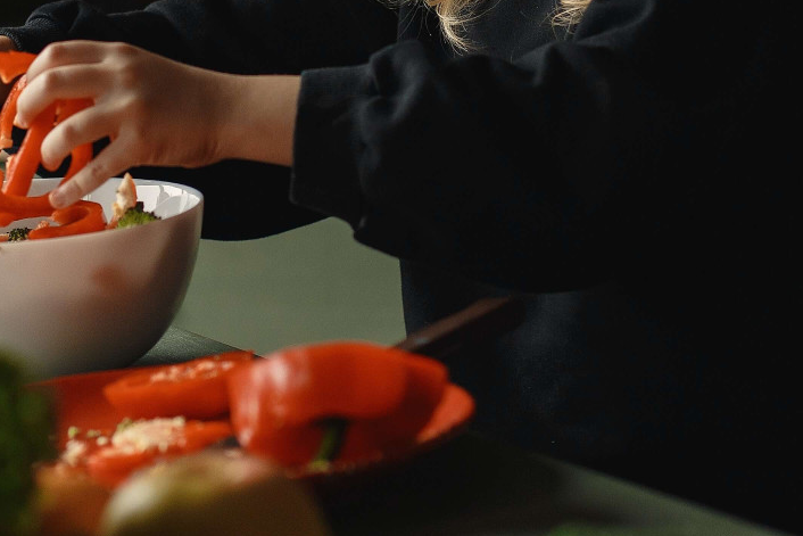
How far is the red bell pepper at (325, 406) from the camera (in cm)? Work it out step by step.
Endpoints: (230, 414), (448, 385)
True span ~ 10.1 cm
Span in pixels = sqrt((448 - 230)**2 + (414 - 385)**2) = 220 px
Focal length ~ 1950 px
Depth = focal length * true span / span in pixels = 1950 * 10.1 / 220 = 89.5 cm
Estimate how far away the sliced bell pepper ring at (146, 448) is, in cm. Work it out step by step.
Endpoints: (90, 476), (225, 420)
True span ~ 6.8 cm
Span in pixels = sqrt((225 - 90)**2 + (476 - 420)**2) = 146 px
Depth = focal length * true span / span in pixels = 1950 * 6.8 / 146 = 90.8 cm
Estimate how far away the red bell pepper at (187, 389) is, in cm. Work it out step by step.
Endpoints: (102, 392), (252, 360)
True span ~ 7.9 cm
Span in pixels = sqrt((252 - 102)**2 + (392 - 360)**2) = 153 px
Depth = focal length * true span / span in pixels = 1950 * 7.9 / 153 = 100.7 cm
